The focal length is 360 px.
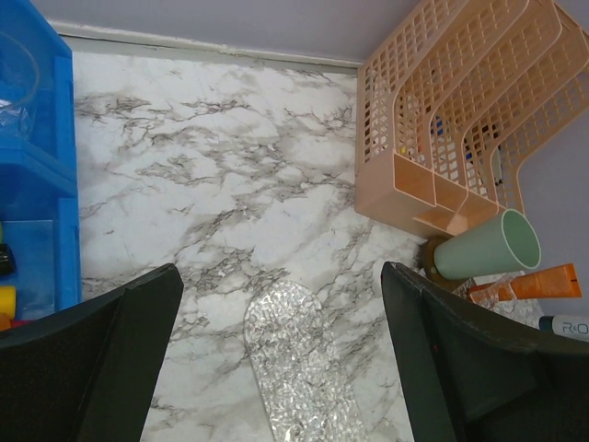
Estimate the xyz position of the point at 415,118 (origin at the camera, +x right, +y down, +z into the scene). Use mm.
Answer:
(208, -190, 635)

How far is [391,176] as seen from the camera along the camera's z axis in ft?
1.66

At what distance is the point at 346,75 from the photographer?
68.0cm

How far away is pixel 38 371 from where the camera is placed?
0.07 metres

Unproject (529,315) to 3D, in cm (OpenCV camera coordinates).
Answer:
(45.9, 17.7, 70.8)

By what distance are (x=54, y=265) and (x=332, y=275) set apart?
0.32 m

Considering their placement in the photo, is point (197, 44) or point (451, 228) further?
point (451, 228)

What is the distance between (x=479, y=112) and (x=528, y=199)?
27.7 centimetres

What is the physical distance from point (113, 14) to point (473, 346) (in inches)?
21.38

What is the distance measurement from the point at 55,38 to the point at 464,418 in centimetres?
43.6

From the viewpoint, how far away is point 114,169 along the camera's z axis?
401 mm

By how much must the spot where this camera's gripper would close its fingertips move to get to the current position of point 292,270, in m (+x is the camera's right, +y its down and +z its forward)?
(0.000, 0.039, 0.322)

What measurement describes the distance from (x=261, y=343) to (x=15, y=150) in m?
0.30

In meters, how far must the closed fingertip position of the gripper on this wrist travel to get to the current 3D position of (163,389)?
0.28

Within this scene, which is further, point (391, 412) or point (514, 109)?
point (514, 109)

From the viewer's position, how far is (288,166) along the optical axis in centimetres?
53.0

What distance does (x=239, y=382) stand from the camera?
15.31 inches

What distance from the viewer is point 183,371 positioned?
365 millimetres

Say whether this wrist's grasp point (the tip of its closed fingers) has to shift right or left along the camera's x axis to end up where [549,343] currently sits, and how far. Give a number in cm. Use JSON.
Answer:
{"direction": "right", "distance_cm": 5.4}

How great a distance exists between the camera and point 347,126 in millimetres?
629

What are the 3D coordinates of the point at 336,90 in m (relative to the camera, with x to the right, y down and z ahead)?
(0.069, -0.243, 0.647)

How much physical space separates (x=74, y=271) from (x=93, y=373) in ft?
0.84

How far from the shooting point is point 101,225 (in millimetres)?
374

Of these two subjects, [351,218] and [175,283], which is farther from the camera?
[351,218]

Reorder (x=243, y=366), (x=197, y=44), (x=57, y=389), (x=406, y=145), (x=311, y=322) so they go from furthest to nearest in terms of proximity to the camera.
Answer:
1. (x=406, y=145)
2. (x=197, y=44)
3. (x=311, y=322)
4. (x=243, y=366)
5. (x=57, y=389)

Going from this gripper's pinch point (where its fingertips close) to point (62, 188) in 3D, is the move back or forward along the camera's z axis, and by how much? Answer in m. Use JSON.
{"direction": "forward", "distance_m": 0.151}

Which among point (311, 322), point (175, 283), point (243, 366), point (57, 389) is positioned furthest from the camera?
point (311, 322)
